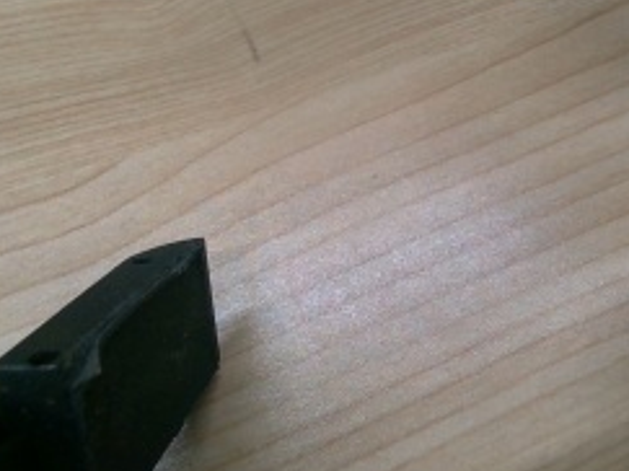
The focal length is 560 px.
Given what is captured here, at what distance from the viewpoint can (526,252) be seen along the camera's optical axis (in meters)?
0.129

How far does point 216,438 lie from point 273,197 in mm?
58

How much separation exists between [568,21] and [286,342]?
12.5 centimetres

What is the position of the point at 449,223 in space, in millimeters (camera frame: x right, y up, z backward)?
(33, 3, -135)

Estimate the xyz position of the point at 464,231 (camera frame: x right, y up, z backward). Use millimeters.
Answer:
(37, 1, -133)

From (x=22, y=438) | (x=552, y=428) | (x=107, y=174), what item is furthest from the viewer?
(x=107, y=174)

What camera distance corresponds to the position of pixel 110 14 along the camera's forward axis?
0.180 meters

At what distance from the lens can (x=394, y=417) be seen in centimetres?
11.7

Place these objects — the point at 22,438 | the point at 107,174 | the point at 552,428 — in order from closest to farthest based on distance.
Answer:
1. the point at 22,438
2. the point at 552,428
3. the point at 107,174

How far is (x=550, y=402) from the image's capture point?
0.373 feet

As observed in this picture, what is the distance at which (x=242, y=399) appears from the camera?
0.124 metres

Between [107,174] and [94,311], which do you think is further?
[107,174]

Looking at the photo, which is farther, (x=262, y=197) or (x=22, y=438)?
(x=262, y=197)

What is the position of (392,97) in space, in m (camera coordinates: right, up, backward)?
(0.022, 0.038, -0.154)

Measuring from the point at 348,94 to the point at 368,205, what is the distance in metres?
0.036

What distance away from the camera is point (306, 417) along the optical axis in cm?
12.0

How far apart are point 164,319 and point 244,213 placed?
0.061 metres

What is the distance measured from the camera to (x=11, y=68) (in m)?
0.174

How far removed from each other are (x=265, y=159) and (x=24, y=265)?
0.062m

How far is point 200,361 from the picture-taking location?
9.6cm

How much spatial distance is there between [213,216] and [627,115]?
0.113 metres

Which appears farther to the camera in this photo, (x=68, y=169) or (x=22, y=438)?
(x=68, y=169)

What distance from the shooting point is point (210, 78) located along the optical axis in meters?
0.164
